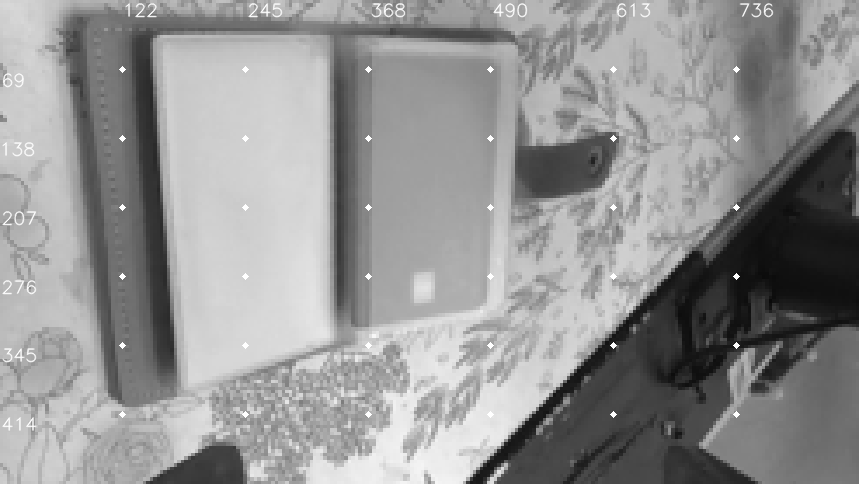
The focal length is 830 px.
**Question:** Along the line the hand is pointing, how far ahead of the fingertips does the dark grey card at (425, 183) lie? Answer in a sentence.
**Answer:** Counting only the direction the gripper points, the dark grey card at (425, 183) is ahead of the jaw tips by 5.2 inches.

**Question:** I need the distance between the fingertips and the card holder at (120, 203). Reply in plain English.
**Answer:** Straight-line range from the fingertips to the card holder at (120, 203): 4.7 inches.

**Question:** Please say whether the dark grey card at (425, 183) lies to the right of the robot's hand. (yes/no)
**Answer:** no

